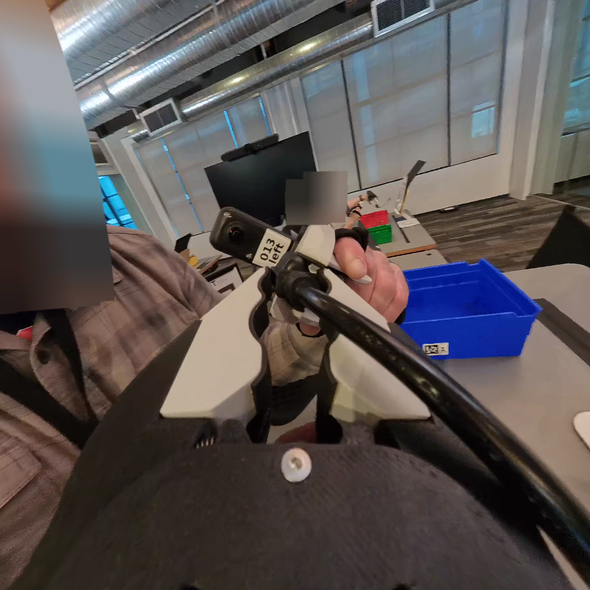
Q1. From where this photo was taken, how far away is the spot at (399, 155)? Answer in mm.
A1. About 4523 millimetres from the camera.

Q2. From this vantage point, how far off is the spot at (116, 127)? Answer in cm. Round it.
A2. Estimated at 463 centimetres.

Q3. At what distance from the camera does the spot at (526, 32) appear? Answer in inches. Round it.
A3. Maybe 136 inches.

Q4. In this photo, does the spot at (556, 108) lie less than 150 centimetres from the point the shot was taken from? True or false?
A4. false

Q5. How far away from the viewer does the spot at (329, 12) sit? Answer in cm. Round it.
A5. That's 345 centimetres.

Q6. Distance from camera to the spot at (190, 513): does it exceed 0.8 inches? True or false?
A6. true

